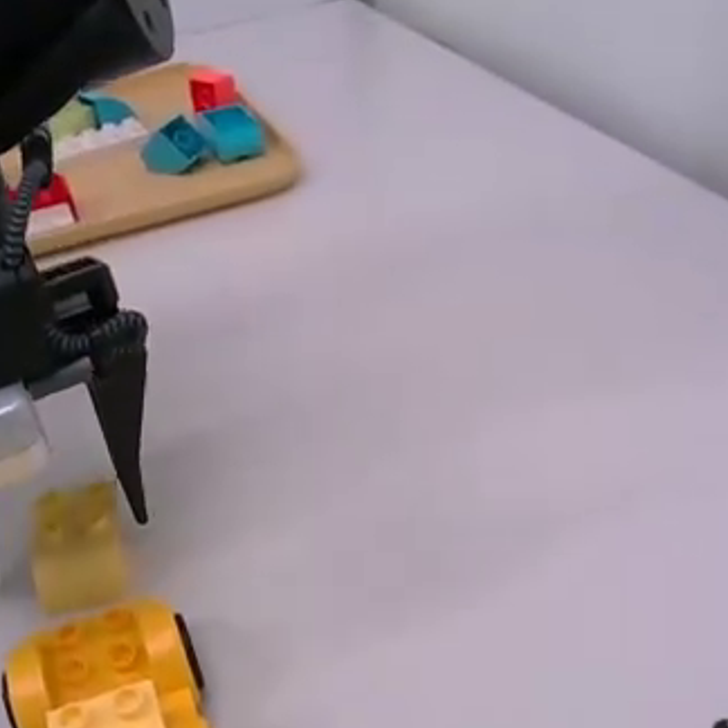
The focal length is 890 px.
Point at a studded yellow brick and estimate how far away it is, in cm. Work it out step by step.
Pixel: (77, 553)
Edges: (32, 557), (120, 541)
Size in the image = √((120 - 32)² + (557 - 541)²) = 89 px
Real size ≈ 3.4 cm
Distance = focal length × real size / size in the image = 890 × 3.4 / 89 = 34.0 cm
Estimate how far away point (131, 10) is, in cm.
24.4
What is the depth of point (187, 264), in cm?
52.1
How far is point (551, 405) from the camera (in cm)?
38.3
